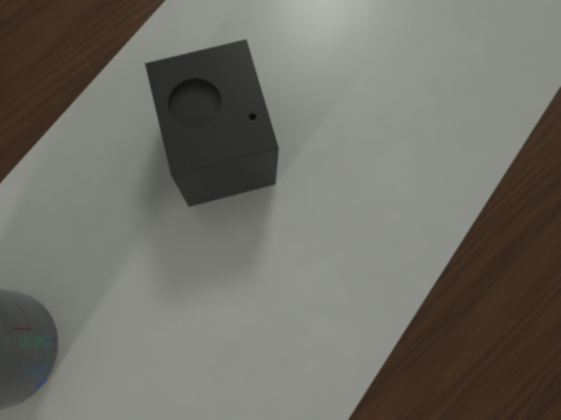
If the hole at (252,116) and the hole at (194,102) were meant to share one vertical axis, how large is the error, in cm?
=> Around 3.2 cm.
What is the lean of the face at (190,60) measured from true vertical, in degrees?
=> Around 90 deg.
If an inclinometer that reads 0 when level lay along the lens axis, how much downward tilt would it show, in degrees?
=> Around 76 deg.
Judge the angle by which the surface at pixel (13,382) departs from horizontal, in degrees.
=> Around 90 deg.
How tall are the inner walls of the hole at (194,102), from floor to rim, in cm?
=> Around 0.5 cm.
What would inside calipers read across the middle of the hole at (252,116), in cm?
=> Around 0.4 cm.
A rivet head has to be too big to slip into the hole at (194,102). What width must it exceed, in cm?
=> Around 2.8 cm.
